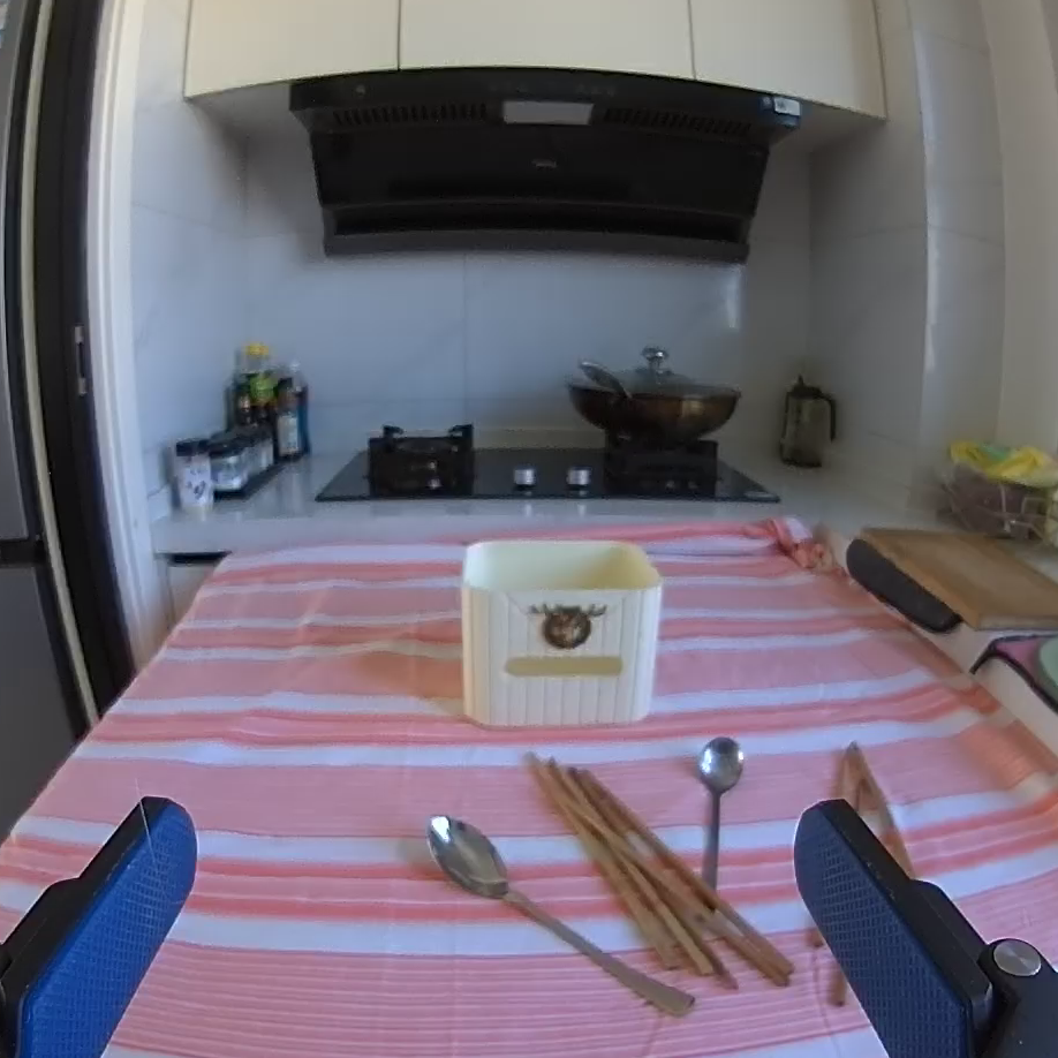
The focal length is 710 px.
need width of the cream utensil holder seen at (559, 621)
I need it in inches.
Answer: Best guess: 6.1in.
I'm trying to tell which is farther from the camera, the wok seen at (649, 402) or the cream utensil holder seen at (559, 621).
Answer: Farther: the wok
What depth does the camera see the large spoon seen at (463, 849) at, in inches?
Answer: Roughly 16.6in from the viewpoint.
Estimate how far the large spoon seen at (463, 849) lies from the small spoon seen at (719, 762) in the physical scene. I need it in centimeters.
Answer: The distance is about 20.9cm.
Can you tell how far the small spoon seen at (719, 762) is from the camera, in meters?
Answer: I'd estimate 0.506m.
